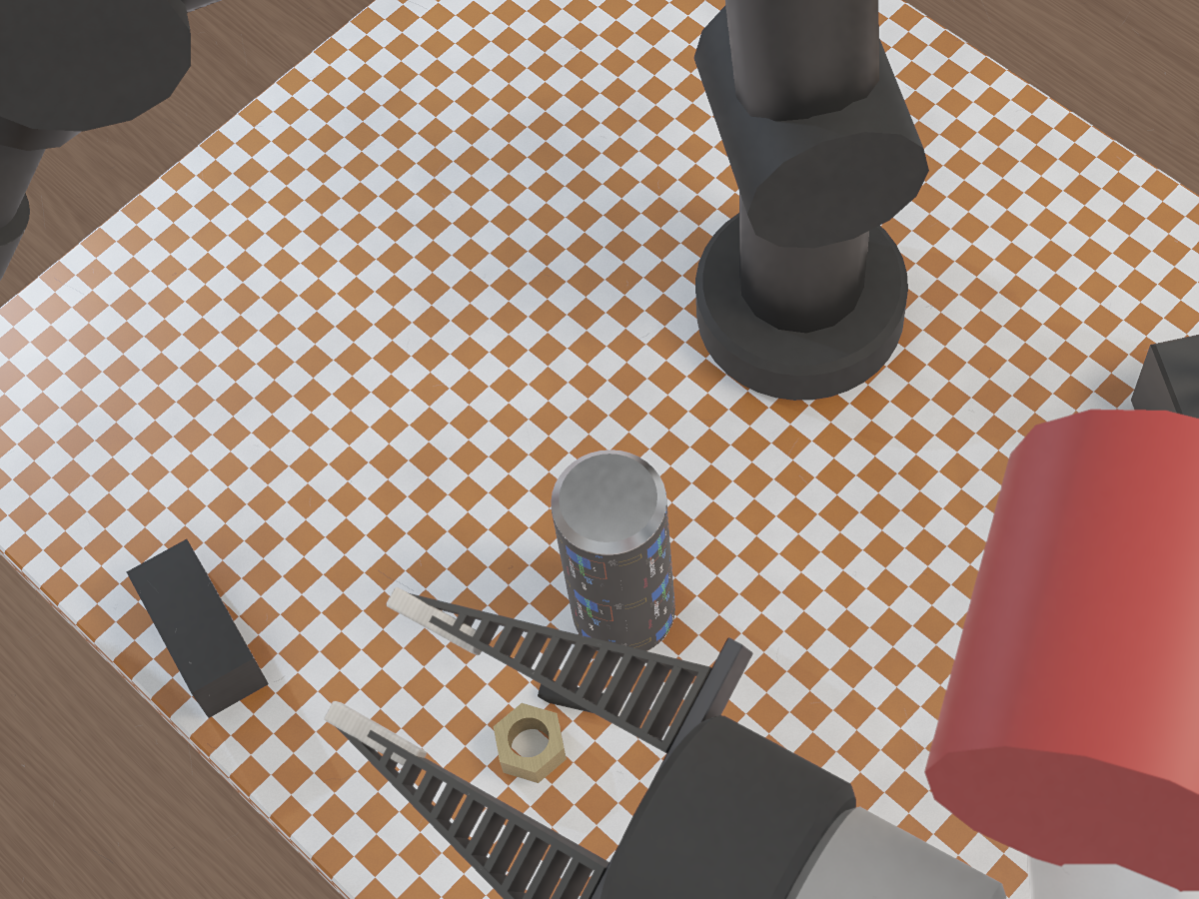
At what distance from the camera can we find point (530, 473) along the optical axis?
3.521 feet

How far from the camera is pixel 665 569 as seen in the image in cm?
95.9

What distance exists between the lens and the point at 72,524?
1077 millimetres

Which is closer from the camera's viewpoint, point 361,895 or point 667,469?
point 361,895

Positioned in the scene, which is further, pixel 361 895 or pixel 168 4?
pixel 361 895

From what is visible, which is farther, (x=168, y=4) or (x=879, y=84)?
(x=879, y=84)

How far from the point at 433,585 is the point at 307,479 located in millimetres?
95

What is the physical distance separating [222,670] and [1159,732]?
624mm

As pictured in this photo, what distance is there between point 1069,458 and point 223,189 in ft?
2.518

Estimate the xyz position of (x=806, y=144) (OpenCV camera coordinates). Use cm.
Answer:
(9.2, -13.5, 89.1)

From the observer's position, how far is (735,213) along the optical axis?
1.142m

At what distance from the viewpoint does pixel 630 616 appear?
3.189 ft

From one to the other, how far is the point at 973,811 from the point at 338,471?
622 millimetres

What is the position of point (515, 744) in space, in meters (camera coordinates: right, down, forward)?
(-0.042, 0.148, 1.004)

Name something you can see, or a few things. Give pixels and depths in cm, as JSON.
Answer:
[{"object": "nut", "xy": [520, 724], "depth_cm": 99.7}]

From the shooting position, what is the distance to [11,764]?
1981mm

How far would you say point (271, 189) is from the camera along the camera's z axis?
1170mm

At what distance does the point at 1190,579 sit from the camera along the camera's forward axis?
0.472 meters
